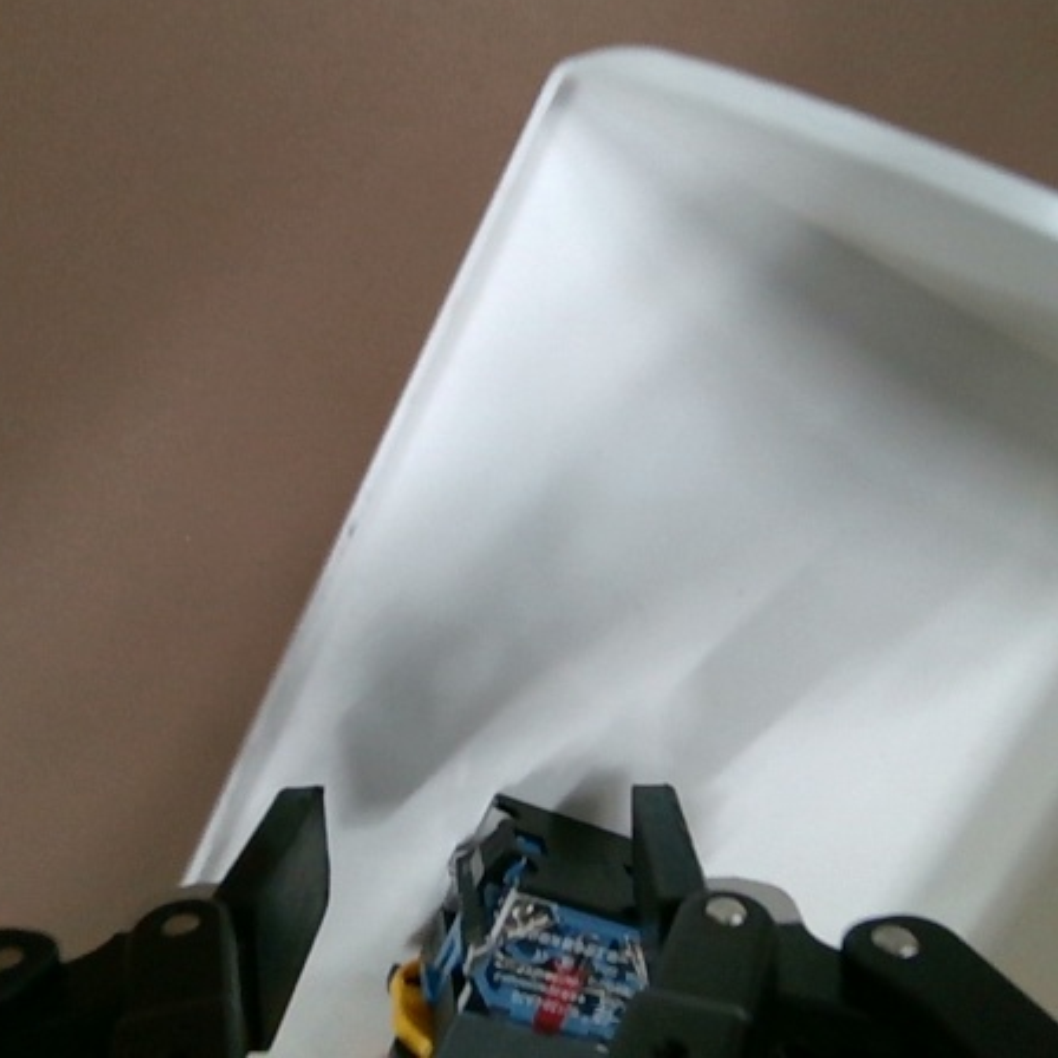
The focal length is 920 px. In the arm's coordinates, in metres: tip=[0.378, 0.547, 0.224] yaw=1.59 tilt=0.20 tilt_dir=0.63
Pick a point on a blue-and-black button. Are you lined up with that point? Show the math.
Blue-and-black button: pixel (541, 943)
Spot straight below the gripper: (473, 791)
Offset right in the picture ≈ 0.010 m
Offset up in the picture ≈ -0.012 m
Picture right, in the arm's axes = (cos(yaw), sin(yaw)) = (cos(1.59), sin(1.59)) = (-0.019, 1.000)
Picture up, in the arm's axes = (-sin(yaw), cos(yaw)) = (-1.000, -0.019)
Move = offset right · picture right + offset up · picture up = 0.010 · (-0.019, 1.000) + (-0.012) · (-1.000, -0.019) = (0.012, 0.010) m
New position = tip + move = (0.378, 0.547) + (0.012, 0.010) = (0.390, 0.557) m
Length of the move = √(0.012² + 0.010²) = 0.016 m
Lined up (within 0.02 m)? 0.016 < 0.02, so yes
